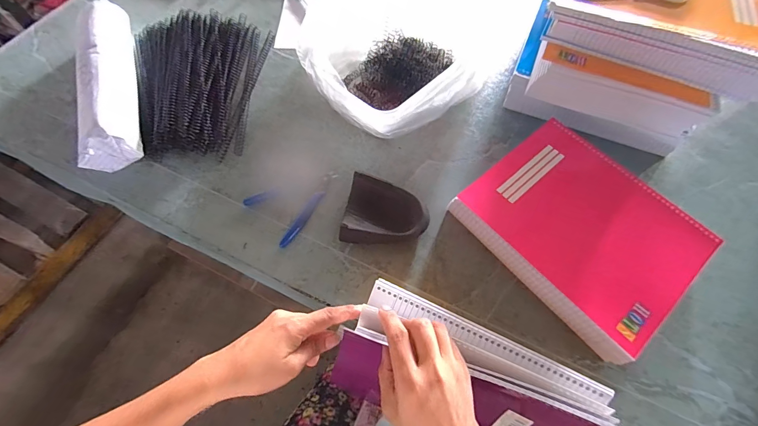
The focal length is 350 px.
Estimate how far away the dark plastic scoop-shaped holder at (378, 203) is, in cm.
44.2
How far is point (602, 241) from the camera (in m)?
0.408
